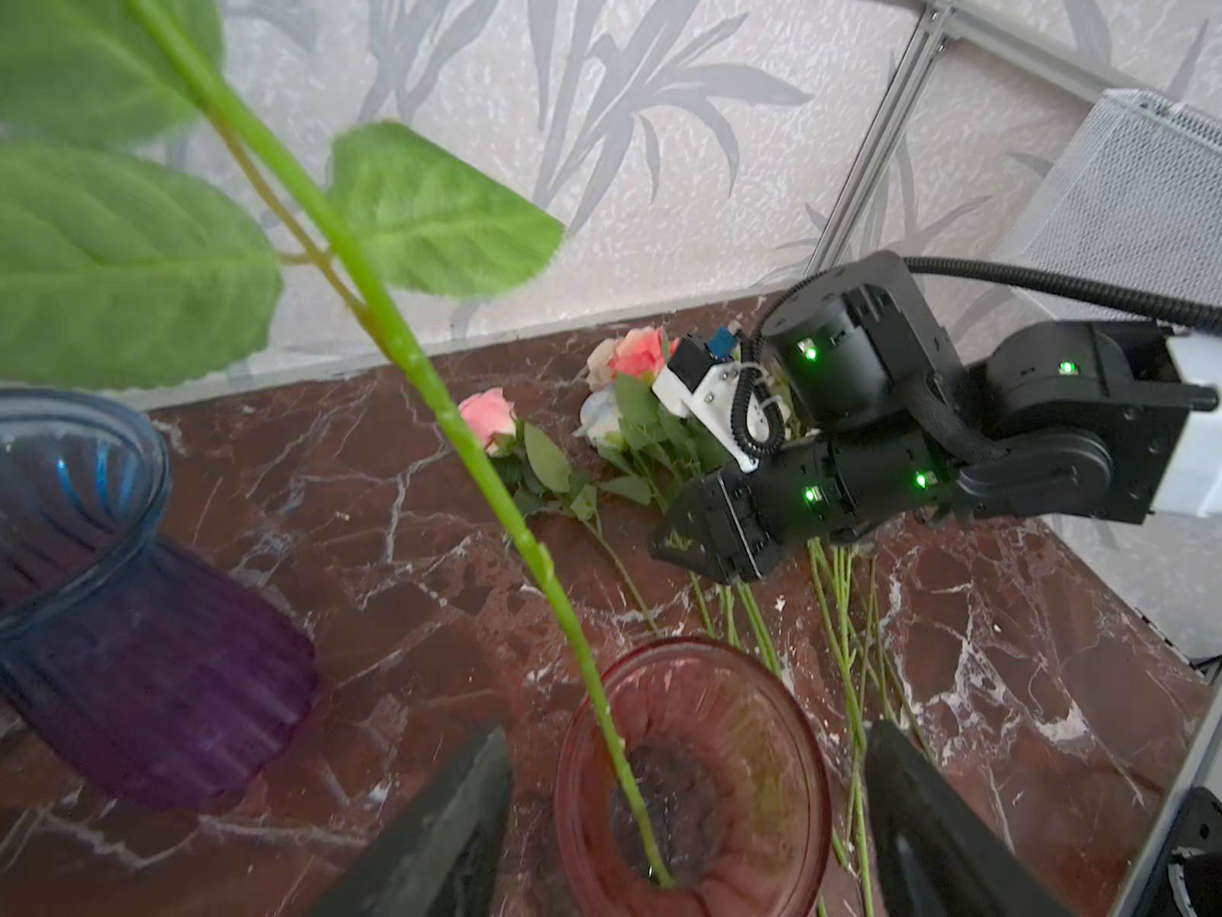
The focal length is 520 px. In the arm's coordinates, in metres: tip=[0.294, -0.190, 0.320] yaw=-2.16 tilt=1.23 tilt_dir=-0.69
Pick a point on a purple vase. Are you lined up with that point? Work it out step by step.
Purple vase: at (157, 673)
Where the gripper would land, going straight down: (601, 851)
Offset right in the picture: about -0.195 m
Offset up in the picture: about 0.067 m
Picture right, in the arm's axes = (cos(yaw), sin(yaw)) = (cos(-2.16), sin(-2.16)) = (-0.556, -0.831)
Picture up, in the arm's axes = (-sin(yaw), cos(yaw)) = (0.831, -0.556)
Move = offset right * picture right + offset up * picture up = -0.195 * (-0.556, -0.831) + 0.067 * (0.831, -0.556) = (0.164, 0.125) m
New position = tip + move = (0.294, -0.190) + (0.164, 0.125) = (0.458, -0.065) m
Length of the move = sqrt(0.164^2 + 0.125^2) = 0.206 m
Lined up (within 0.02 m)? 0.206 >= 0.02, so no
